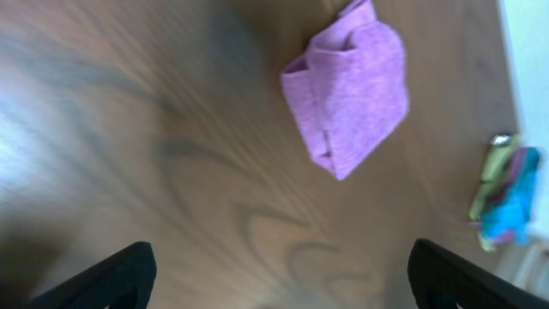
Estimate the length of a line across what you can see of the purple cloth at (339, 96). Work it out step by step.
Physical size ≈ 14.7 cm
Endpoints: (301, 135), (399, 38)
Size in the image = √((399 - 301)² + (135 - 38)²) = 138 px
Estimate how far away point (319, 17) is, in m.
0.294
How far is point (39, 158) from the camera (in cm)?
19.7
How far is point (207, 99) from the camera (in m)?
0.252
